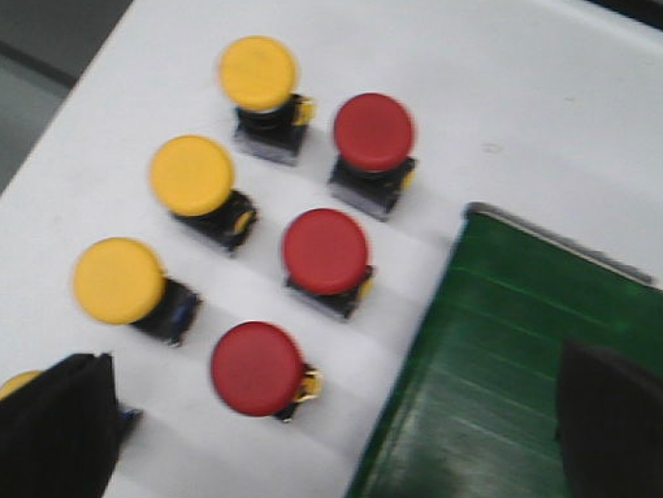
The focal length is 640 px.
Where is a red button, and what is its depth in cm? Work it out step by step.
Location: (258, 368)
Edge pixels: (257, 321), (257, 415)
Size in the image = 415 - 321 = 94 px
Real size ~ 3.7 cm
Distance = focal length * real size / size in the image = 640 * 3.7 / 94 = 25.2 cm
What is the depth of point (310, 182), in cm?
35.6
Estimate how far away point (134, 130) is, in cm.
36.6
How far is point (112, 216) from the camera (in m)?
0.351
